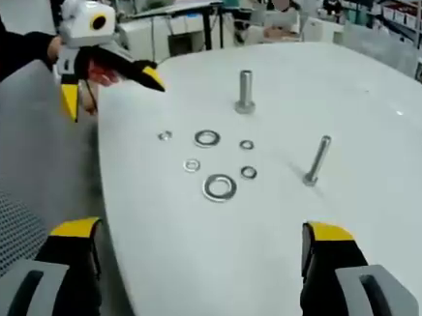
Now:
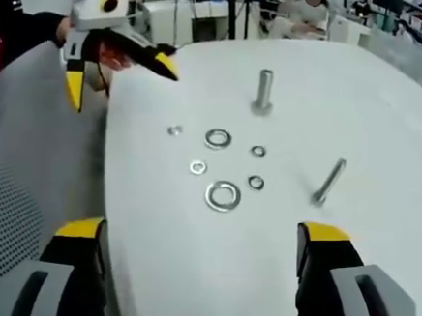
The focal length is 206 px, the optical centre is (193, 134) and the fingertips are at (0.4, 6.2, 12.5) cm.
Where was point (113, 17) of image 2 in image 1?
[102, 35]
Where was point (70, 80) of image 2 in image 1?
[65, 92]
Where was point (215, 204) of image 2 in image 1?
[212, 195]
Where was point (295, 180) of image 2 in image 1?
[285, 165]
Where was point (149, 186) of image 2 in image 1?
[146, 188]
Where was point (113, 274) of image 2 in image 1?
[121, 278]
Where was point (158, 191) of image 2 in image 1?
[155, 191]
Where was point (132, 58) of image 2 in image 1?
[120, 73]
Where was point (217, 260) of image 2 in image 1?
[221, 248]
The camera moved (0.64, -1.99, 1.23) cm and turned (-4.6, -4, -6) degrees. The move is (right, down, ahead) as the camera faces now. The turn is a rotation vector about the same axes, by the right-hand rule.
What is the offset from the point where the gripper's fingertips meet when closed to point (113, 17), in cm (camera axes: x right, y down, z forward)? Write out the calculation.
Same point in image 1: (102, 35)
Lens distortion: too large to triangulate
Estimated depth ≈ 21.7 cm
Right of the camera ≈ -10.2 cm
Down from the camera ≈ -15.0 cm
Offset = (right, down, depth) − fingertips = (-10.2, -15.0, 21.7) − (0.4, 6.2, 12.5) = (-10.6, -21.2, 9.2) cm
Between the fingers? no
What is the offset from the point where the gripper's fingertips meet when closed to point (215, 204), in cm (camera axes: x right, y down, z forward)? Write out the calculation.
Same point in image 1: (212, 195)
Lens distortion: small
With the camera's turn undone = (212, 195) rotated by (4.6, 4, 6) degrees = (220, 180)
Shift in y = 180 − 204 = -24 px
Pixels from centre = 180 − 134 = 46 px
Depth = (focal length × move down − pixels from centre × move ahead) / shift = (206 × (-1.99) − 46 × 1.23) / (-24) = (-409.94 − 56.58) / (-24) = -466.52 / (-24) = 19.4 cm
Right of the camera ≈ 2.1 cm
Down from the camera ≈ 6.9 cm
Offset = (right, down, depth) − fingertips = (2.1, 6.9, 19.4) − (0.4, 6.2, 12.5) = (1.7, 0.7, 6.9) cm
Between the fingers? no
